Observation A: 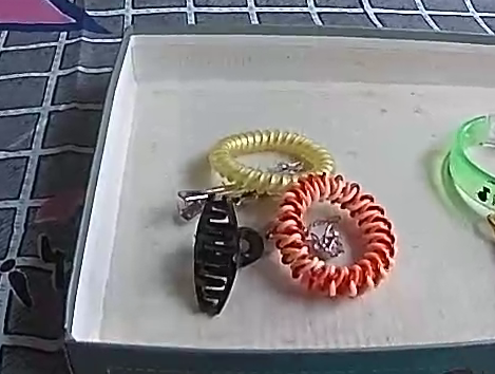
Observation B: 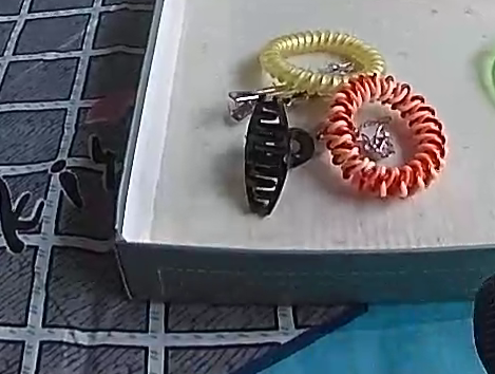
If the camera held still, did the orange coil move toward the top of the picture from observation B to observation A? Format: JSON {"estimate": "no"}
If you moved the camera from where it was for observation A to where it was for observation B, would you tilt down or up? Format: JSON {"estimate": "down"}
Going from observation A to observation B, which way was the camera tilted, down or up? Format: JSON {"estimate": "down"}
